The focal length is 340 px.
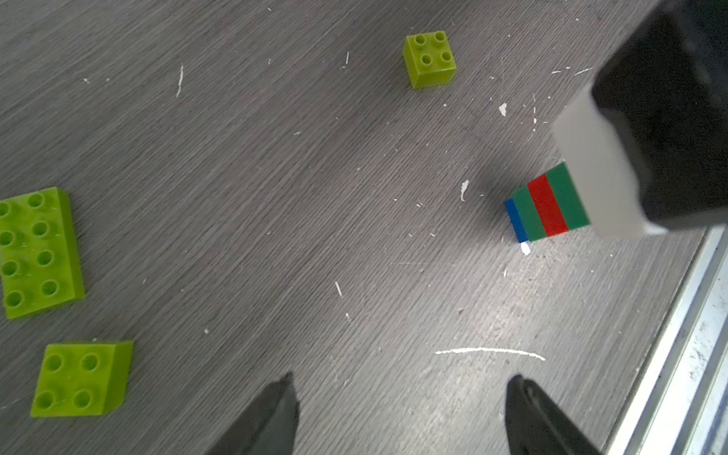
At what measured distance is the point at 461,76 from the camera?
26.5cm

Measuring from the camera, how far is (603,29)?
11.31 inches

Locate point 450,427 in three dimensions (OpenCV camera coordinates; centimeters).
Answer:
(5.6, 11.7, 21.9)

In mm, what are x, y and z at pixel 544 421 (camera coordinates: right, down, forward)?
(39, 39, 73)

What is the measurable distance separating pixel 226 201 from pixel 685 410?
1.141 ft

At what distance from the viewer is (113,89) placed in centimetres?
24.1

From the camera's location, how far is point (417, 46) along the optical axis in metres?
0.24

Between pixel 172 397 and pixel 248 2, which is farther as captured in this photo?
pixel 248 2

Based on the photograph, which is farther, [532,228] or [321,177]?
[321,177]

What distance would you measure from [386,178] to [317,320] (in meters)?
0.10

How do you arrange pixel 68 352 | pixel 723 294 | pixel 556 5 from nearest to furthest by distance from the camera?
pixel 68 352 → pixel 723 294 → pixel 556 5

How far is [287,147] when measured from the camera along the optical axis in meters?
0.24

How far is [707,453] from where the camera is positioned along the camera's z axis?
8.93 inches

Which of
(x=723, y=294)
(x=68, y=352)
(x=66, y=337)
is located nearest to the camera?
(x=68, y=352)

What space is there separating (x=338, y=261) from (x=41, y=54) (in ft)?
0.77

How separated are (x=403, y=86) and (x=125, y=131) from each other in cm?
19.2

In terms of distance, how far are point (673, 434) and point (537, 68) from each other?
0.900 feet

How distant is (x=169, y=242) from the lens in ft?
0.74

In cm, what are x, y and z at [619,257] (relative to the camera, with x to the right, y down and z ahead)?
(19.8, 2.1, 25.0)

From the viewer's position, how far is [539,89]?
269 millimetres

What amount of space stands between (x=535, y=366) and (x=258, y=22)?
0.31 metres

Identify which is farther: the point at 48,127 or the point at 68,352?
the point at 48,127

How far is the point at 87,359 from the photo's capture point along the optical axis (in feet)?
0.63
